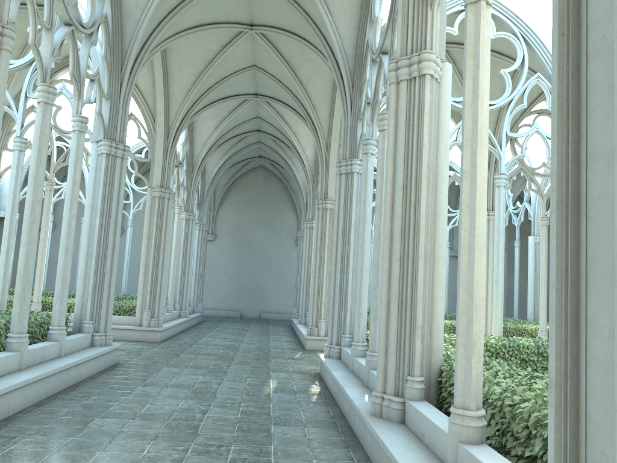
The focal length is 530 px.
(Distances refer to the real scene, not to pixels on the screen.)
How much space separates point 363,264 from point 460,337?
460 cm

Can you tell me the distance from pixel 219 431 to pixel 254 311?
2131cm

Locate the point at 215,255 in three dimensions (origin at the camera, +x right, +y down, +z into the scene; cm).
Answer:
(-472, 124, 2706)

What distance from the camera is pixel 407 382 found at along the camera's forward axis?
5167 mm

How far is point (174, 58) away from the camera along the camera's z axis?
44.9 ft

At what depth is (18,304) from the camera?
22.2 feet

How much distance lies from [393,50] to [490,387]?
4.93 metres

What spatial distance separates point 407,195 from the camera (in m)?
5.44

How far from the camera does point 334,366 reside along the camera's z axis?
8.69 meters

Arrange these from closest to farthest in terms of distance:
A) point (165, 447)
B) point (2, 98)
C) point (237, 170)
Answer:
point (165, 447), point (2, 98), point (237, 170)

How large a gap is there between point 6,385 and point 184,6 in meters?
7.69

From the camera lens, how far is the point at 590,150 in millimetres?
2057

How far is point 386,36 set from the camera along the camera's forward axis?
308 inches

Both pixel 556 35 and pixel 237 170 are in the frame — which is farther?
pixel 237 170

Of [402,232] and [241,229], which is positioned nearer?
[402,232]

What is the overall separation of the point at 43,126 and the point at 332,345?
596 cm

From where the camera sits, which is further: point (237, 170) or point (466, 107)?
point (237, 170)

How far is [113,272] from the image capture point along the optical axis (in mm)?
9788

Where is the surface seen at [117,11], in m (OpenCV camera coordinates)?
(-3.47, -3.98, 9.68)

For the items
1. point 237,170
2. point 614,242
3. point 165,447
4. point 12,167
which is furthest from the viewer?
point 237,170

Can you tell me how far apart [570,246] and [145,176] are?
26980mm

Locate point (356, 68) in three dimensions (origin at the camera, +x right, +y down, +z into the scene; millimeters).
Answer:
(913, -3107, 10186)

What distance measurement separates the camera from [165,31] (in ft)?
35.3
